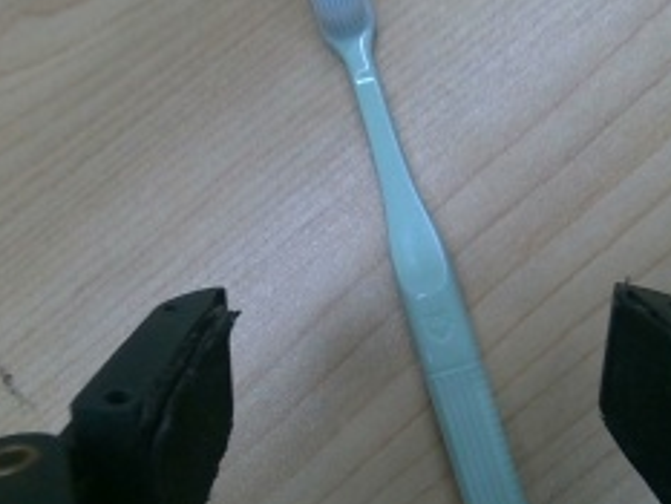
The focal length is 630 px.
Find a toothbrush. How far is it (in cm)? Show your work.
Position in the image: (444, 344)
Edges: (403, 302), (455, 286)
Size in the image = √((455 − 403)² + (302 − 286)²) = 54 px
Actual size ≈ 1.2 cm
Distance from the camera = focal length × actual size / size in the image = 630 × 1.2 / 54 = 14.0 cm
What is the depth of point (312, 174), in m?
0.14
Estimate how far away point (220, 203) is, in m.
0.15
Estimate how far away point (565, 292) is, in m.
0.14
